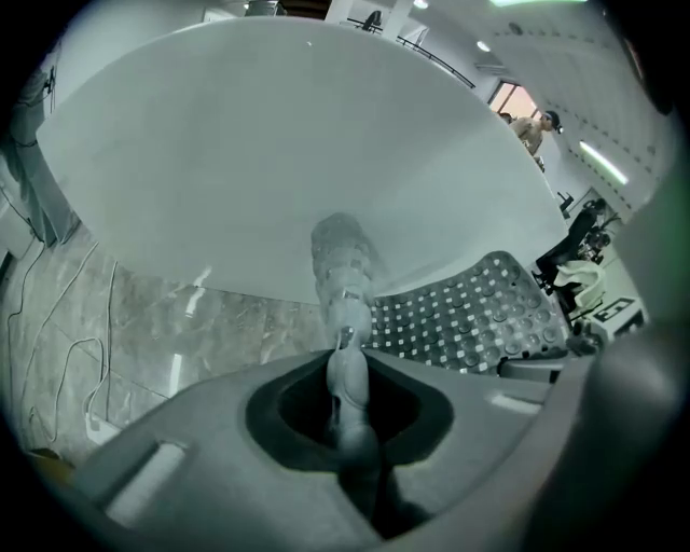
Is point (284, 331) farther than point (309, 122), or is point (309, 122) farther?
point (284, 331)

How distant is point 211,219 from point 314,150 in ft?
0.641

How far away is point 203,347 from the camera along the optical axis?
347mm

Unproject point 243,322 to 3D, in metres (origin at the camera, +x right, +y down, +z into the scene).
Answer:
(-0.298, 0.152, 0.422)

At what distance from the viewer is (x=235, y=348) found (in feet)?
1.248

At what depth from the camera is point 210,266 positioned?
12.75 inches

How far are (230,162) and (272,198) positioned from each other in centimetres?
6.9

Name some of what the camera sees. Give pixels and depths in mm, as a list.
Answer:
- bathtub (303,152): 146 mm

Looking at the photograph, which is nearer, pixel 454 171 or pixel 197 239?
pixel 454 171

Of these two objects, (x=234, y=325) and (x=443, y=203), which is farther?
(x=234, y=325)

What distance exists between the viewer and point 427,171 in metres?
0.163

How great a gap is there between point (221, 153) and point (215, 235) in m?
0.157

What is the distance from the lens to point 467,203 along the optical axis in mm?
192

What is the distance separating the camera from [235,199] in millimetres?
188

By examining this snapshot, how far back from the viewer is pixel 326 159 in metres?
0.153

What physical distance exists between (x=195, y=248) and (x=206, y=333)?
0.267m

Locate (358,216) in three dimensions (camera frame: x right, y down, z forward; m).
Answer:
(0.019, -0.078, 0.222)

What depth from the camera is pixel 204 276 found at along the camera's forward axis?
36.3 centimetres
